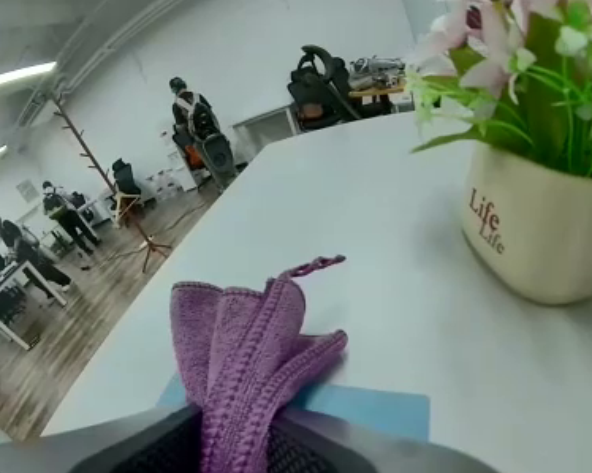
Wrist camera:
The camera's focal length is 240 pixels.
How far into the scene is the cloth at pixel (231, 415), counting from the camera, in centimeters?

7.3cm

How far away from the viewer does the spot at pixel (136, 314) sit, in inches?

8.2in

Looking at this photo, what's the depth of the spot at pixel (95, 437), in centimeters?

3.8cm

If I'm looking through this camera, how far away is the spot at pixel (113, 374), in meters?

0.142m

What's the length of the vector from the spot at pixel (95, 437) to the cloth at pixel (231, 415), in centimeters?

5.1cm

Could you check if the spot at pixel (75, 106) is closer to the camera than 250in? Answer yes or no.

yes

